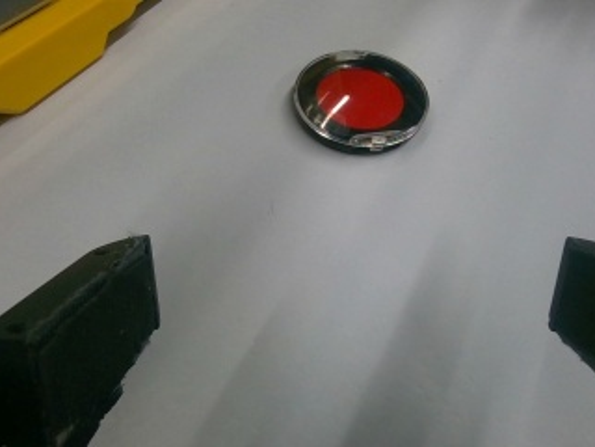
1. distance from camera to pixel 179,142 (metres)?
0.185m
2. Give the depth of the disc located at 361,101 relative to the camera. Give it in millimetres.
188mm
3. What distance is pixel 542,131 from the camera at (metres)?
0.191m
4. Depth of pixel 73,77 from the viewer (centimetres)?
20.2cm
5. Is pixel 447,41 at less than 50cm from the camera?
yes
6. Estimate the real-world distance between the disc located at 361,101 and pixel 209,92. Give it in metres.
0.075m
